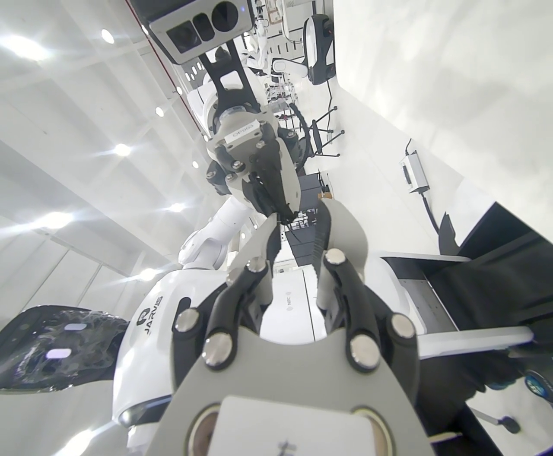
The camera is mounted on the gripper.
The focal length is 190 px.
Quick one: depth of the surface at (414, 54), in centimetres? Approximately 24.2 centimetres
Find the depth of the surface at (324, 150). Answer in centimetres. Approximately 399.2 centimetres
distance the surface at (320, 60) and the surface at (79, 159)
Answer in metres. Approximately 4.493 metres
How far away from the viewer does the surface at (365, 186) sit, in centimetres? Approximately 243.7 centimetres
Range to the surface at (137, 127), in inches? Approximately 179.0 inches
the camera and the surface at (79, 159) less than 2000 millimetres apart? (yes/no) No
